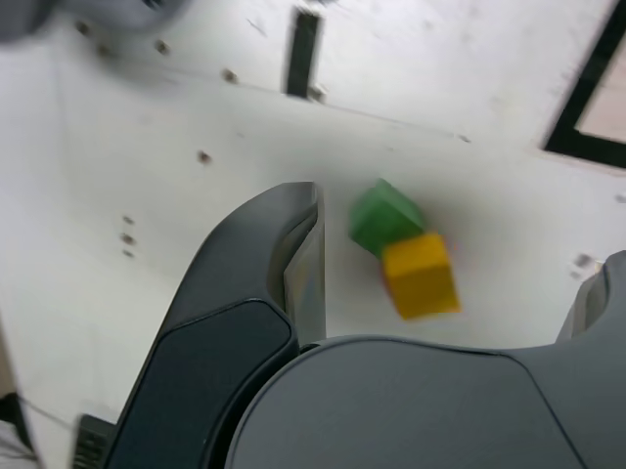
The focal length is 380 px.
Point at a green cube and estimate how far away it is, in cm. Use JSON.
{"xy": [383, 217], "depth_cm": 26.8}
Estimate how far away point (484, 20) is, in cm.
23.6
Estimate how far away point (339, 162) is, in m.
0.290
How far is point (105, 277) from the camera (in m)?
0.370
